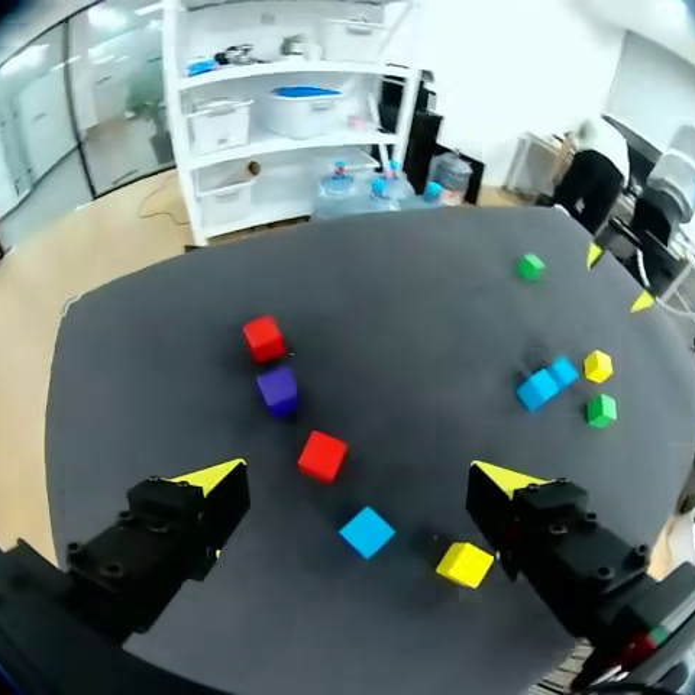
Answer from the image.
Suppose a light puff of air blows the yellow cube near x=466, y=563 slightly toward the camera's left. Do the yellow cube near x=466, y=563 and the purple cube near x=277, y=384 end up closer together or further apart? Answer in JSON.
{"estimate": "closer together"}
If the robot clears objects from right to left in the image, which does it pick first, the yellow cube near x=466, y=563 or the purple cube near x=277, y=384? Answer in JSON.
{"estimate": "the yellow cube"}
